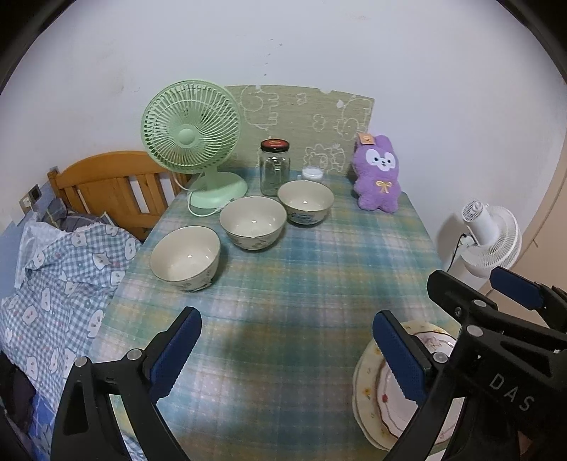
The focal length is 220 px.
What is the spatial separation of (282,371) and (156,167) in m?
0.713

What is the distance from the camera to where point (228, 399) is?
9.32 inches

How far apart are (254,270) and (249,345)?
14.5 centimetres

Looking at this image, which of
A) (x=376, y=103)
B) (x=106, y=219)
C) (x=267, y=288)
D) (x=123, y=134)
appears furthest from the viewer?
(x=106, y=219)

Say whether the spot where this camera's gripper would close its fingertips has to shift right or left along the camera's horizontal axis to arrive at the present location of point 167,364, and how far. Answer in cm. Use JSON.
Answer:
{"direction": "left", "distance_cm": 4.9}

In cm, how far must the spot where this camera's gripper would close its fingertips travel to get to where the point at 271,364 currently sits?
19.9

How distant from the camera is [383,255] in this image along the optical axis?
435 mm

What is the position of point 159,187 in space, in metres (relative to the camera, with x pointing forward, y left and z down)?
(0.693, 0.472, -0.222)

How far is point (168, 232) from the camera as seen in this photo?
1.504ft

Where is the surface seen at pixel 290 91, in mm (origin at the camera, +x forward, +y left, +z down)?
(475, -13, -415)

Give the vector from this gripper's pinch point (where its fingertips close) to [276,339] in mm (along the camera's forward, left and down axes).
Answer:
(176, 14, 103)

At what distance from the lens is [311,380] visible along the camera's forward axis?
0.863 ft

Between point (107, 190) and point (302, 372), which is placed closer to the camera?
point (302, 372)

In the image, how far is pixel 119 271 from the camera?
2.008 feet

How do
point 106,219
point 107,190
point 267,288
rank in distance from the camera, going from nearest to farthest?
point 267,288 < point 107,190 < point 106,219

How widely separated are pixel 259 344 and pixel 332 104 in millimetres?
589

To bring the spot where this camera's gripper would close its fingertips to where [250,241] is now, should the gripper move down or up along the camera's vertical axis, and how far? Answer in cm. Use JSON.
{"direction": "up", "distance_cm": 4.5}

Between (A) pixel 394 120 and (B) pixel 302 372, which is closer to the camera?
(B) pixel 302 372

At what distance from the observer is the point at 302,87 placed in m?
0.464

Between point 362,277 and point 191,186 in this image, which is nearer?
point 362,277

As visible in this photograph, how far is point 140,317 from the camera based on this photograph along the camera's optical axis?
0.308 metres

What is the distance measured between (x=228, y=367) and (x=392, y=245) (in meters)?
0.414

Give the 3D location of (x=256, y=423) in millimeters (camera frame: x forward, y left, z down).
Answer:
(215, 38, 231)

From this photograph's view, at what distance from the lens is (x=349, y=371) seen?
0.271 meters

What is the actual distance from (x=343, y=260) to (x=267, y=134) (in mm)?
417

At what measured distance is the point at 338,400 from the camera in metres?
0.241

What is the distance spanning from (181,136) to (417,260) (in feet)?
1.825
